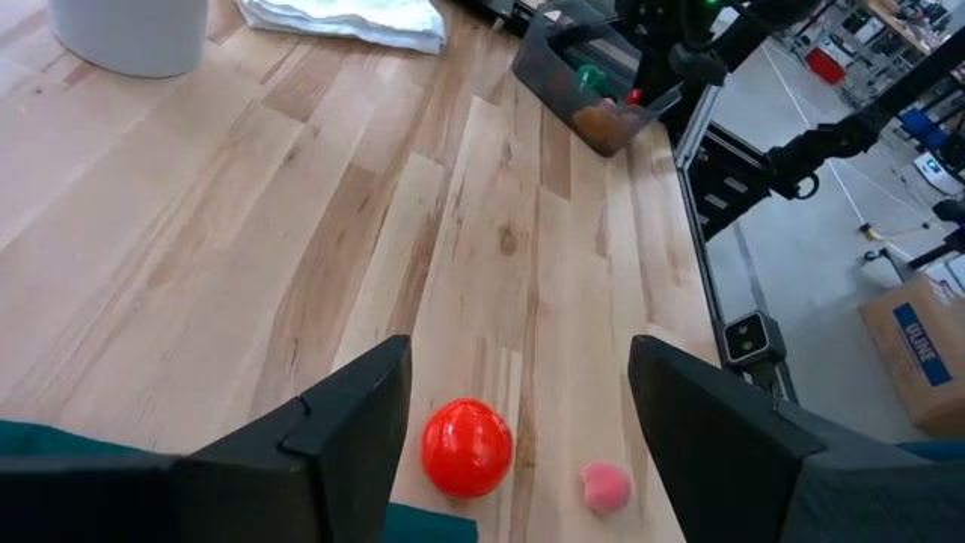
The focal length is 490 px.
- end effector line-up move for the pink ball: 7 cm right and 20 cm down
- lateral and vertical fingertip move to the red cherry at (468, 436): 2 cm left and 13 cm down
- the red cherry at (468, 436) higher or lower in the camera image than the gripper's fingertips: lower
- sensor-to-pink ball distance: 34 cm
